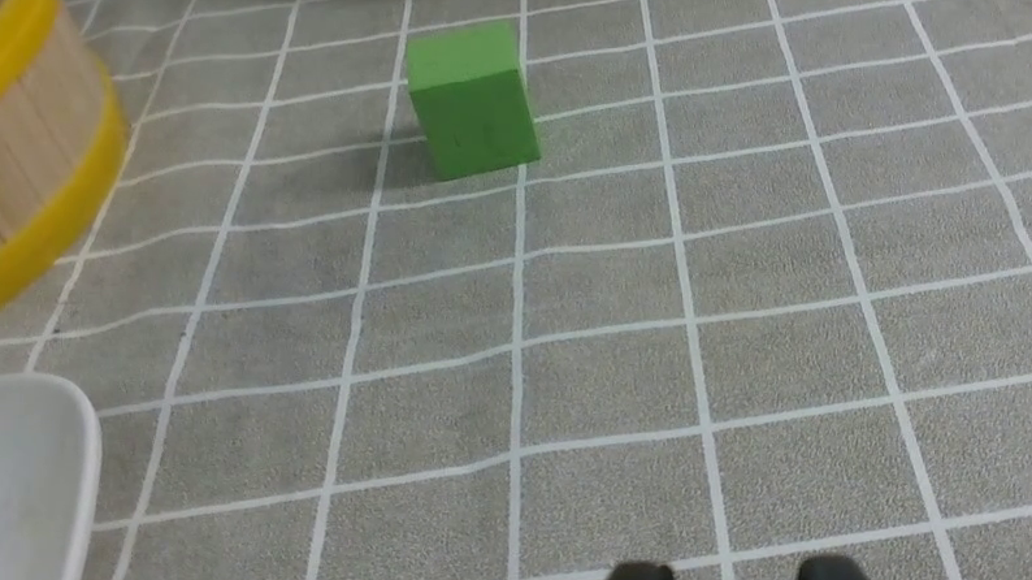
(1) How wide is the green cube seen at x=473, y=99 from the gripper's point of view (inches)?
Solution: 1.4
